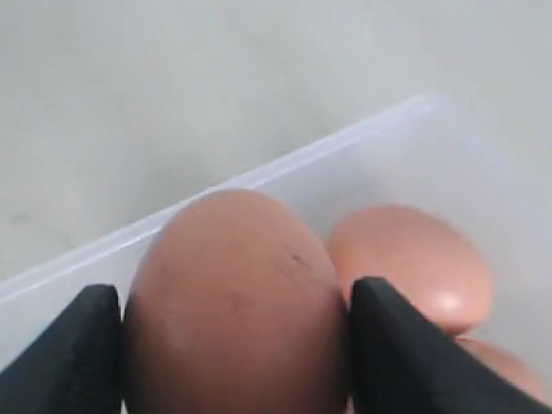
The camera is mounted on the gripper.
Prompt: distance from camera to the surface at (47, 296)? Answer in a sentence.
Response: The surface at (47, 296) lies at roughly 24.8 centimeters from the camera.

Prompt: Which of these is closer to the viewer: the surface at (170, 91) or the surface at (394, 256)? Answer in a sentence.
Response: When the surface at (170, 91) and the surface at (394, 256) are compared by distance to the camera, the closer is the surface at (394, 256).

Prompt: If you measured straight from the surface at (394, 256) to the surface at (47, 296) with a ruler, what would you get? Answer in a sentence.
Response: The segment joining the surface at (394, 256) and the surface at (47, 296) has a length of 13.3 centimeters.

Prompt: Measure how far the surface at (220, 130) and the surface at (268, 357) are from each other. Answer in a sentence.
Response: Between the surface at (220, 130) and the surface at (268, 357), the distance is 19.3 centimeters.

Prompt: I want to know how far the surface at (170, 91) is from the surface at (417, 70). Answer in a sentence.
Response: The direct distance between the surface at (170, 91) and the surface at (417, 70) works out to 11.8 centimeters.

Prompt: quick check: the surface at (294, 59) or the surface at (268, 357) closer to cam? Answer in a sentence.
Response: Of the two, the surface at (294, 59) and the surface at (268, 357), the one nearest the camera is the surface at (268, 357).

Prompt: The surface at (417, 70) is how far from the camera? Answer in a sentence.
Response: From the lens, the surface at (417, 70) is about 30.9 centimeters away.

